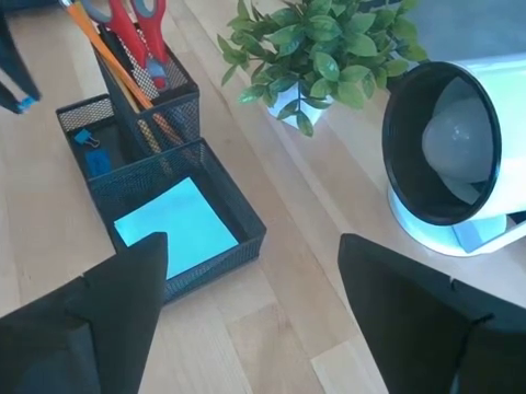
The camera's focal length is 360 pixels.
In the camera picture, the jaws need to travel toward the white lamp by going up.
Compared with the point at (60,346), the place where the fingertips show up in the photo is higher.
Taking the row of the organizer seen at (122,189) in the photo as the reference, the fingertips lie below it.
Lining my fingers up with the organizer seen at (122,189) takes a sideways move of 3.9 inches left.
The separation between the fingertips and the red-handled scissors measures 8.3 inches.
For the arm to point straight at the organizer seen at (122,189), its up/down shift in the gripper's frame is 1.9 inches down.
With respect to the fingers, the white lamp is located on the right.
